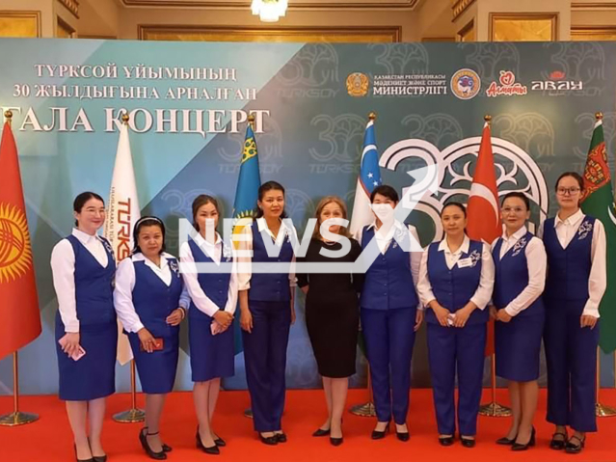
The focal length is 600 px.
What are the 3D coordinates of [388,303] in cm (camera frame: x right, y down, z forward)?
(47, 42, 351)

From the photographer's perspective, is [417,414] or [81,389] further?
[417,414]

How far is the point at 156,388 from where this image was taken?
323 cm

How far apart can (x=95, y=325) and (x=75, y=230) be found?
51cm

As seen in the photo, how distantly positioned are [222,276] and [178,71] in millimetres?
1883

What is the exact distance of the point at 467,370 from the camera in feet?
11.2

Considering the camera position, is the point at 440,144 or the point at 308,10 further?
the point at 308,10

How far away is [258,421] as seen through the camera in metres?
3.56

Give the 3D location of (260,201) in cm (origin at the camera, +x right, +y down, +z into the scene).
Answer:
(-28, -18, 356)

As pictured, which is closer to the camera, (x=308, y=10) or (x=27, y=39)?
(x=27, y=39)

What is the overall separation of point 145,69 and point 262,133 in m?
0.98

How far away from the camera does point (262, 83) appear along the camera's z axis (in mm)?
4568

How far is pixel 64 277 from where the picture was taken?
3.06m

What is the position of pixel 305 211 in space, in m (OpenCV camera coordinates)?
(-0.02, -0.15, 4.66)

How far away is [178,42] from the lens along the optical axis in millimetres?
4486

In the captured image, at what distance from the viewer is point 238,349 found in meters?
4.50

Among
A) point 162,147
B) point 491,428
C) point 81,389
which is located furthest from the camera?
point 162,147

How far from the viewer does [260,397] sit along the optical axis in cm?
352

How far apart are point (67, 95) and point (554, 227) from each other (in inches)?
136

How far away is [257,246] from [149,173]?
4.80 ft

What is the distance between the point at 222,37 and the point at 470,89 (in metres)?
4.25

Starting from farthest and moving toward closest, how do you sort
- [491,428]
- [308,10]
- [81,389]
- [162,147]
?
[308,10], [162,147], [491,428], [81,389]

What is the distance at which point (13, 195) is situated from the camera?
3969 mm
